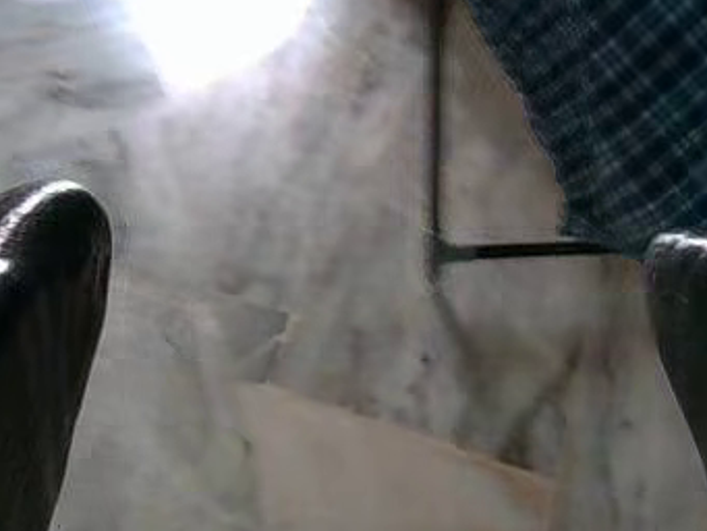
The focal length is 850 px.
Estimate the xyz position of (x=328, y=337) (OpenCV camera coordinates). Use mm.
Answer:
(-29, 77, 929)

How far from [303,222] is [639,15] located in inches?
27.27

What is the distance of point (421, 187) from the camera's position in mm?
1068

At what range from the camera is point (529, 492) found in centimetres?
83.0

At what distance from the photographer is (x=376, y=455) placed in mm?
849

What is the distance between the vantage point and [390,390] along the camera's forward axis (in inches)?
35.05

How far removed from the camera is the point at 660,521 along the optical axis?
0.815 meters

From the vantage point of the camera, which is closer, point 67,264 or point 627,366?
point 67,264

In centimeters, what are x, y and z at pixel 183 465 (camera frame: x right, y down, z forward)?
(-17.0, 19.7, 84.0)

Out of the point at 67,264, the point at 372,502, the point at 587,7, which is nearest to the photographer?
the point at 67,264

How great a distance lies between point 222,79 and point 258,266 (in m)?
0.357

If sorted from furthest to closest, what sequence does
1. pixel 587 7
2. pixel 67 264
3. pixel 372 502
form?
1. pixel 372 502
2. pixel 587 7
3. pixel 67 264

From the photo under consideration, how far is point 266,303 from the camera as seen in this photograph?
0.954 m

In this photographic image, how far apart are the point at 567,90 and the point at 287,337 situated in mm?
549

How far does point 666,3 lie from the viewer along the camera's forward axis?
355 mm

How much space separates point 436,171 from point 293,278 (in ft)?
0.696

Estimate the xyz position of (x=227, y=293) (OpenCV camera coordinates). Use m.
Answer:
(-0.147, 0.031, 0.962)

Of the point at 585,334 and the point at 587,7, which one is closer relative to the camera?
the point at 587,7

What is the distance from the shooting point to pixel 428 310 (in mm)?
950

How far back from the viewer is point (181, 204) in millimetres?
1048

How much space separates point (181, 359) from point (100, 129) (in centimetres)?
40.2

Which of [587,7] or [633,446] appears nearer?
[587,7]

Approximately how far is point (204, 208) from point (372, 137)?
251 millimetres
